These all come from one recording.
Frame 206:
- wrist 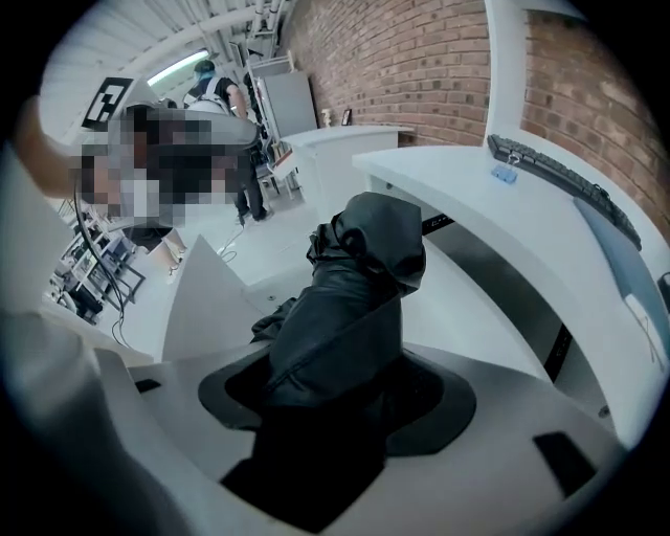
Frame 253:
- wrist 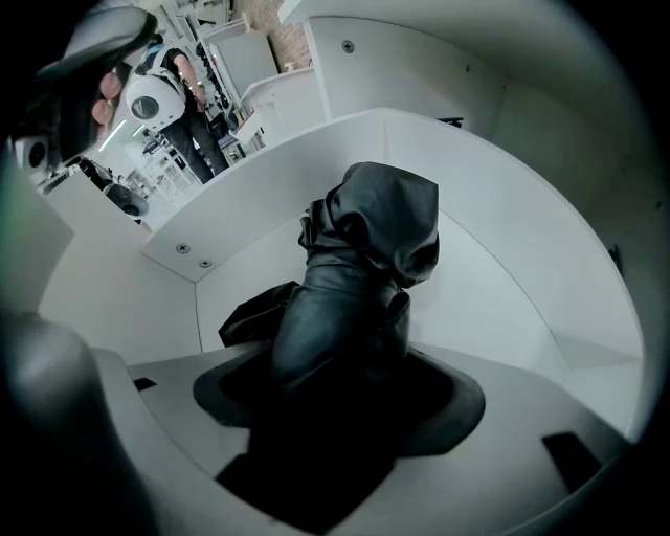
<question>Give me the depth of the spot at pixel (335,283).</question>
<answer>9.6 cm</answer>
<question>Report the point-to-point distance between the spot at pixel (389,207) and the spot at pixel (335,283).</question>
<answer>6.2 cm</answer>
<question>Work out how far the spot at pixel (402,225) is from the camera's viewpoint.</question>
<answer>10.0 cm</answer>
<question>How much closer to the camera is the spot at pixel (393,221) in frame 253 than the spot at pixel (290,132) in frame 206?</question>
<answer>143.9 cm</answer>
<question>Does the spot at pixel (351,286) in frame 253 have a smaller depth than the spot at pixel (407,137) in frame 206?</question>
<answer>yes</answer>
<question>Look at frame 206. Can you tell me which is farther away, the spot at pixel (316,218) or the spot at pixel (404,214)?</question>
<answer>the spot at pixel (316,218)</answer>
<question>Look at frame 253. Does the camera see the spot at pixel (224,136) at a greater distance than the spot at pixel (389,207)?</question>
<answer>yes</answer>
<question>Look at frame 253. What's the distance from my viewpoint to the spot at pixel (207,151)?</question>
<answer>89.0 cm</answer>
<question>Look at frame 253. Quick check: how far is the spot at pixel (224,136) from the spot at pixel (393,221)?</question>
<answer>235.3 cm</answer>
